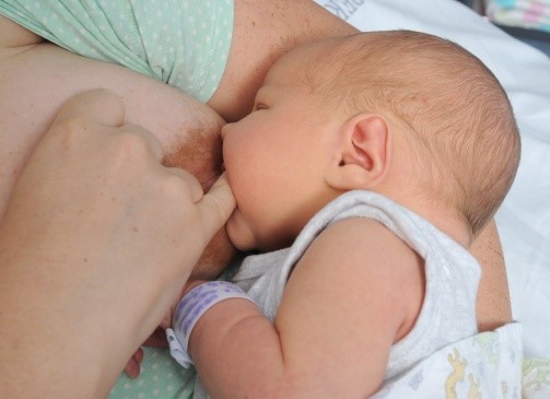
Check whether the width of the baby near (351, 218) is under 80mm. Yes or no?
No
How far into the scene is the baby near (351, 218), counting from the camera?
Roughly 44.9cm
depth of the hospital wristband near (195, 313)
Roughly 45.4cm
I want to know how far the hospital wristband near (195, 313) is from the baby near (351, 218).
Roughly 7.9cm
